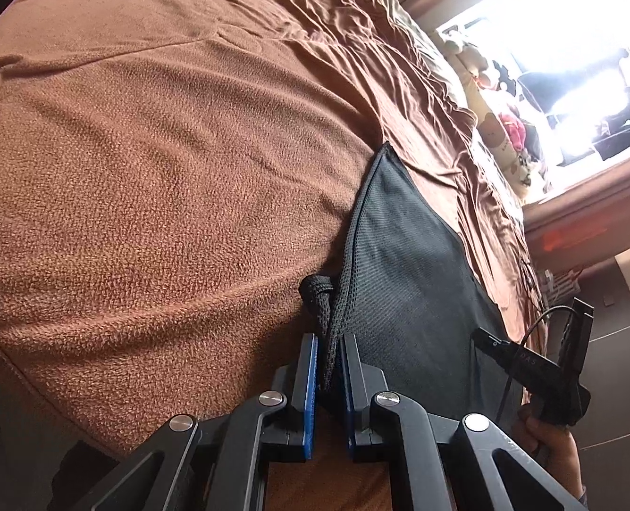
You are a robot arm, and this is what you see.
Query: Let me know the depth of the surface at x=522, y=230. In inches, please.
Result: 47.3 inches.
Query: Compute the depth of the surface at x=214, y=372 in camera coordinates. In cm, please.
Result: 10.5 centimeters.
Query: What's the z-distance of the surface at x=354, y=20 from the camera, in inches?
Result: 18.7 inches.
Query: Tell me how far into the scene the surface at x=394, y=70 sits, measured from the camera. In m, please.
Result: 0.517 meters.
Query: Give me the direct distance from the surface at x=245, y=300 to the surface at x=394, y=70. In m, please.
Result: 0.611 meters.
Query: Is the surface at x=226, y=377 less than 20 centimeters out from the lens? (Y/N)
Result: Y.
